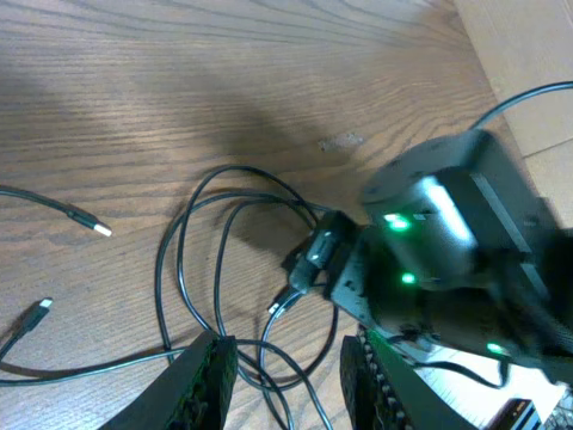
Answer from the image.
distance between the surface at (290, 244) and the surface at (463, 50):
25 in
greater camera distance (the surface at (359, 160), the surface at (463, 50)):
The surface at (463, 50)
depth reading for the surface at (362, 180):
20 in
the surface at (290, 244) camera range:
17 in
distance camera to the surface at (466, 243):
7 in
the surface at (443, 387) range from camera:
19 in
